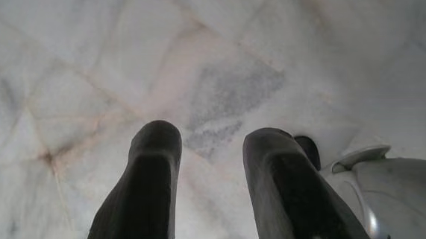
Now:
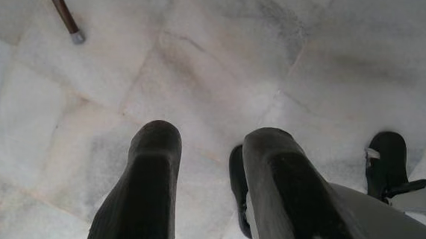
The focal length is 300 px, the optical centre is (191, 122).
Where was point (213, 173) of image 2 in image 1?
[323, 116]
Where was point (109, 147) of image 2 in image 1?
[219, 75]
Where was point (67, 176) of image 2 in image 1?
[172, 98]
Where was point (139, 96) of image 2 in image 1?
[258, 28]
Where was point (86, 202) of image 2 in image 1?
[187, 127]
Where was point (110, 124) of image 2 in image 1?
[224, 53]
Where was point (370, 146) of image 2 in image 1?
out of view
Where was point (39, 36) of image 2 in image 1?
out of view
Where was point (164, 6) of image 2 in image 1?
out of view
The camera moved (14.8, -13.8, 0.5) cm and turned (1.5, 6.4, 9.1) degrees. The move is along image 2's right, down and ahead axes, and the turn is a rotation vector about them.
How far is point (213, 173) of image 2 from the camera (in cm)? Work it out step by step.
Same point in image 1: (323, 116)
Lens distortion: small
With the camera's turn undone = (323, 116) rotated by (-1.5, -6.4, -9.1) degrees = (283, 107)
Shift in x = 283 - 213 = 70 px
Pixels from centre = 283 - 191 = 92 px
Depth = (focal length × move right - pixels from centre × move ahead) / shift = (300 × 14.8 - 92 × 0.5) / 70 = (4440 - 46) / 70 = 4394 / 70 = 62.8 cm
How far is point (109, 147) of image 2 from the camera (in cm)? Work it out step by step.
Same point in image 1: (219, 75)
Lens distortion: small
With the camera's turn undone = (219, 75) rotated by (-1.5, -6.4, -9.1) degrees = (178, 82)
Shift in x = 178 - 109 = 69 px
Pixels from centre = 178 - 191 = -13 px
Depth = (focal length × move right - pixels from centre × move ahead) / shift = (300 × 14.8 - (-13) × 0.5) / 69 = (4440 - (-6.5)) / 69 = 4446.5 / 69 = 64.4 cm
